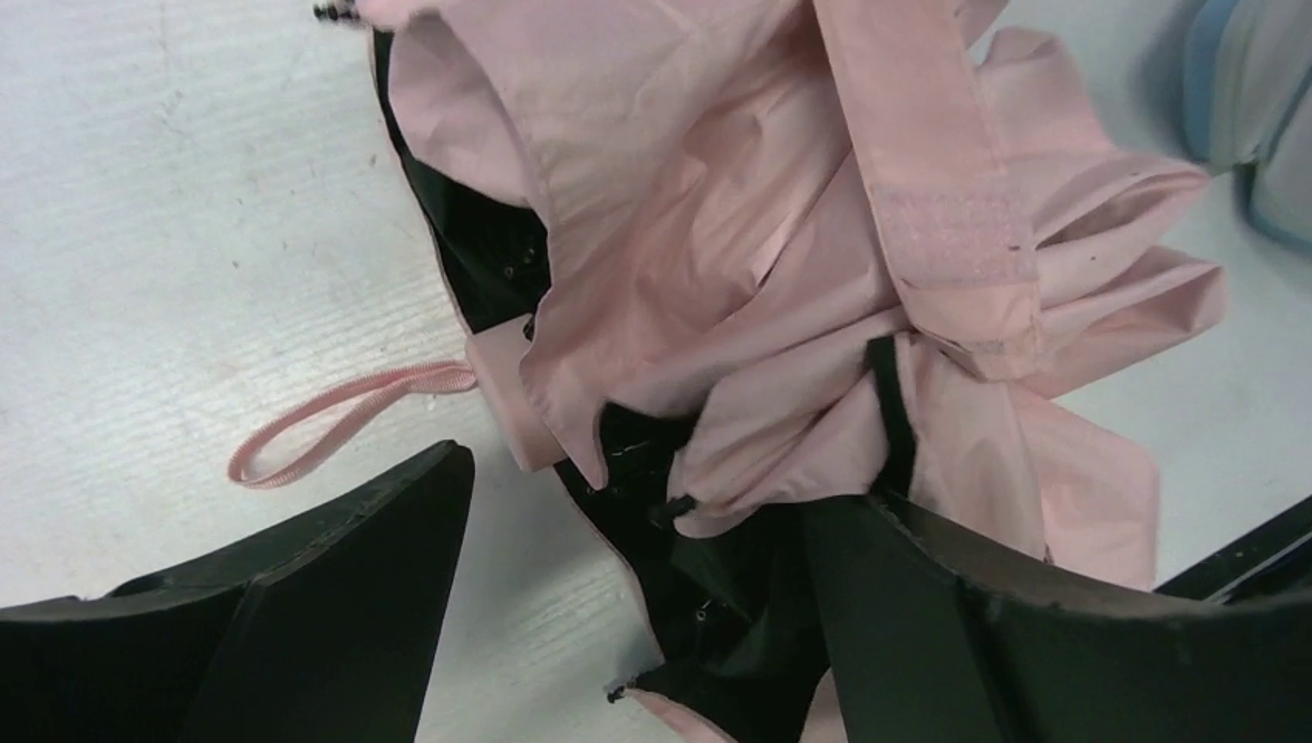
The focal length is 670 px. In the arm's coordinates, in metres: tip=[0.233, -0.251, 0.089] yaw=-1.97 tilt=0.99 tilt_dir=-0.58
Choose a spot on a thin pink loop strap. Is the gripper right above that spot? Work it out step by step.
Thin pink loop strap: pixel (444, 378)
Where the gripper would land: (619, 454)
Error right in the picture ~ -0.043 m
Error up in the picture ~ 0.022 m
Picture right, in the arm's axes = (cos(yaw), sin(yaw)) = (cos(-1.97), sin(-1.97)) = (-0.389, -0.921)
Picture up, in the arm's axes = (-sin(yaw), cos(yaw)) = (0.921, -0.389)
Move = error right * picture right + error up * picture up = -0.043 * (-0.389, -0.921) + 0.022 * (0.921, -0.389) = (0.037, 0.031) m
Target = tip + move = (0.233, -0.251) + (0.037, 0.031) = (0.270, -0.220) m
Distance to move = sqrt(0.037**2 + 0.031**2) = 0.048 m
Lined up (within 0.02 m)? 0.048 >= 0.02, so no
